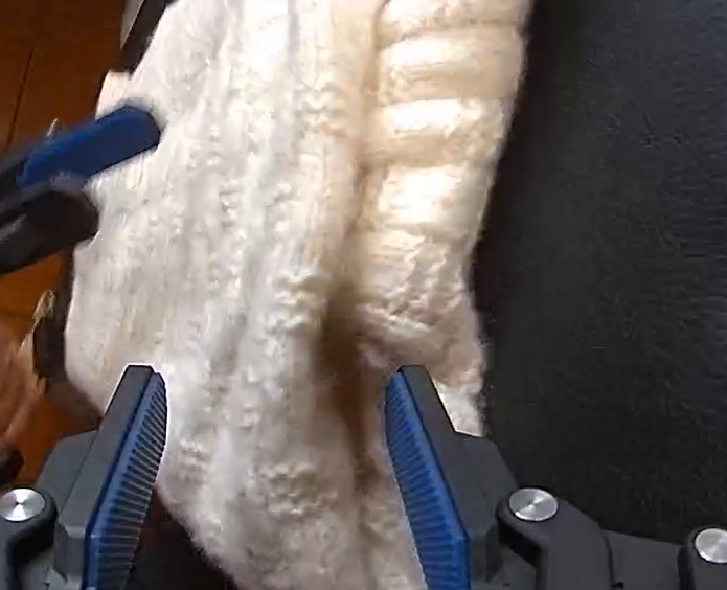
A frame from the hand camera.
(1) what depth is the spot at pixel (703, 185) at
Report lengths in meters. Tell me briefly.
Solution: Depth: 0.108 m.
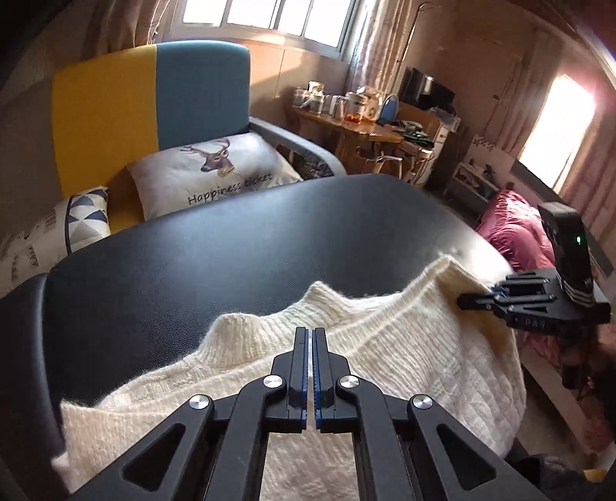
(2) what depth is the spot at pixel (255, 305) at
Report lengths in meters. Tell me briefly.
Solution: Depth: 0.244 m.
